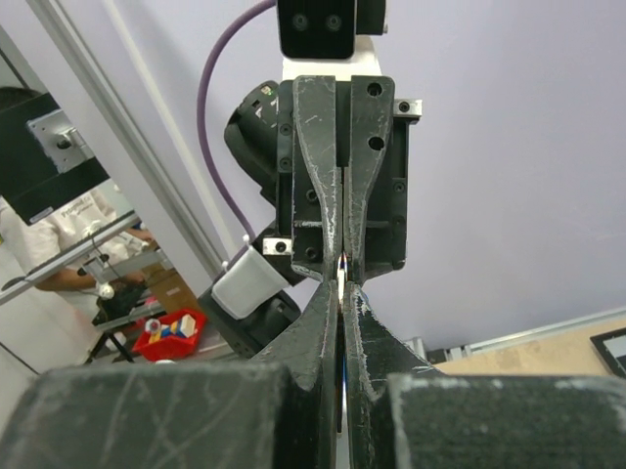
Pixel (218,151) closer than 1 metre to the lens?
yes
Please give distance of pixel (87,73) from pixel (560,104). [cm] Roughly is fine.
Taking depth into account, pixel (87,73) and pixel (560,104) are 70 centimetres apart.
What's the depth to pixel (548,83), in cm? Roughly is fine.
Looking through the camera, pixel (548,83) is about 61 centimetres away.
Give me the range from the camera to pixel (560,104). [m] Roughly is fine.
Along the camera's viewing axis, pixel (560,104) is 0.62 metres out.
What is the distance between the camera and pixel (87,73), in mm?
The distance from the camera to pixel (87,73) is 622 millimetres.
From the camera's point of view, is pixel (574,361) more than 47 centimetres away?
yes
